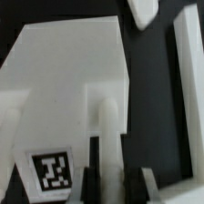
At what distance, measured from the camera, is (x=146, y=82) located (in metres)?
0.231

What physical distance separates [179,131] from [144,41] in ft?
0.325

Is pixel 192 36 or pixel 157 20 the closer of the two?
pixel 192 36

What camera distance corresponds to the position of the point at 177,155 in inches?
8.99

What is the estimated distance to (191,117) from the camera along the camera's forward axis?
0.720 ft

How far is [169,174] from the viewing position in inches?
8.90

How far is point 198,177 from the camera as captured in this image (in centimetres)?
21.3

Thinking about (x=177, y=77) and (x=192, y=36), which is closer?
(x=192, y=36)

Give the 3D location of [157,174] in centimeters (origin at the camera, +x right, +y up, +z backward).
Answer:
(8.4, -6.5, -22.5)

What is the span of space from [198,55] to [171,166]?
0.332 feet

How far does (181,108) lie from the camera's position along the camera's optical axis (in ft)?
0.764

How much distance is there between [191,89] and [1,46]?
28.7cm

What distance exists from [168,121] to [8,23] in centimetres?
26.1

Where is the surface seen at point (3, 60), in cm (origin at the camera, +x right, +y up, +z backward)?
(-15.0, 3.3, -21.5)

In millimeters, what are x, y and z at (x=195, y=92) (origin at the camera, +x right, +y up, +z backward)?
(133, 6, -209)

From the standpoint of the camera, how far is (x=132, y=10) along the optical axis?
22.7cm

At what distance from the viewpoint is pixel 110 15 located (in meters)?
0.232

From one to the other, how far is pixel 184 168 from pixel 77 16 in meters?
0.215

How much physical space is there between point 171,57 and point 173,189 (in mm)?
116

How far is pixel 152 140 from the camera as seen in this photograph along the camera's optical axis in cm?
22.7
